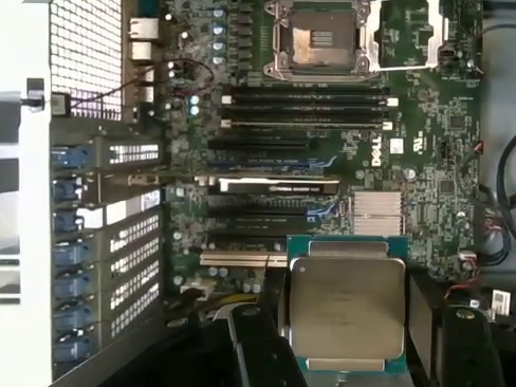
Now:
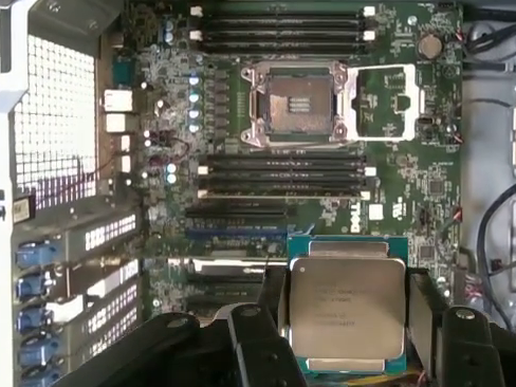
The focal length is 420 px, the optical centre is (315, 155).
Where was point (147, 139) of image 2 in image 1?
[171, 70]
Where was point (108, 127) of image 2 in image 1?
[134, 54]
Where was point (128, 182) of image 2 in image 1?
[151, 113]
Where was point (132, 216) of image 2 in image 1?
[155, 145]
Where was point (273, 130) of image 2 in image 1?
[296, 63]
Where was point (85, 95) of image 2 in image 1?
[112, 18]
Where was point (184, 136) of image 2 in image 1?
[207, 70]
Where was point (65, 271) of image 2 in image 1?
[96, 177]
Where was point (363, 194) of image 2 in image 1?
[385, 124]
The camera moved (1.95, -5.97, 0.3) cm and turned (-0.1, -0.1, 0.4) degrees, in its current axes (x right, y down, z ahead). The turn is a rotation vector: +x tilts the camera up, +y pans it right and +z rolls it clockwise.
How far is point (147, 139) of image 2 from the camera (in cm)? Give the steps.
Match in image 1: (171, 70)
Lens distortion: small
Without the rotation = (171, 70) rotated by (0.1, 0.1, -0.4) degrees = (171, 70)
Parallax in y = 70 - 139 = -69 px
Pixels from centre = 70 - 155 = -85 px
Depth = (focal length · move down - pixels from centre · move ahead) / parallax = (420 · (-5.97) - (-85) · 0.3) / (-69) = (-2507.4 - (-25.5)) / (-69) = -2481.9 / (-69) = 36.0 cm
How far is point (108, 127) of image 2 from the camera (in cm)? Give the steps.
Match in image 1: (134, 54)
Lens distortion: small
Without the rotation = (134, 54) rotated by (0.1, 0.1, -0.4) degrees = (134, 55)
Parallax in y = 55 - 127 = -72 px
Pixels from centre = 55 - 155 = -100 px
Depth = (focal length · move down - pixels from centre · move ahead) / parallax = (420 · (-5.97) - (-100) · 0.3) / (-72) = (-2507.4 - (-30)) / (-72) = -2477.4 / (-72) = 34.4 cm
